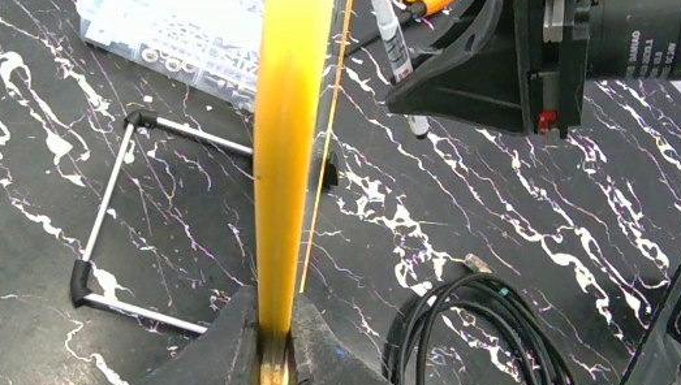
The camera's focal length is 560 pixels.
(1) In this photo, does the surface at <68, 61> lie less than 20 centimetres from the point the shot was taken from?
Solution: no
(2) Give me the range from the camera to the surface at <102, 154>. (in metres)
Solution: Approximately 0.395 metres.
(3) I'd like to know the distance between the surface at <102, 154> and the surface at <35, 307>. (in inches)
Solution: The distance is about 4.8 inches.
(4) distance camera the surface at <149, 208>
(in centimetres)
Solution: Depth: 39.2 centimetres.
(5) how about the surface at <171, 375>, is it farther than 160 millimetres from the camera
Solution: no
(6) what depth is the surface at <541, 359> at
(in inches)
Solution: Close to 18.9 inches.
